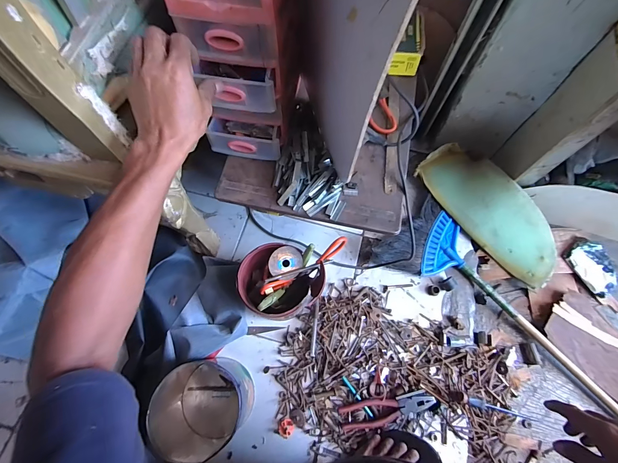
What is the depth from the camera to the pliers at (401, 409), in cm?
61.0
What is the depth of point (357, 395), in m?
0.615
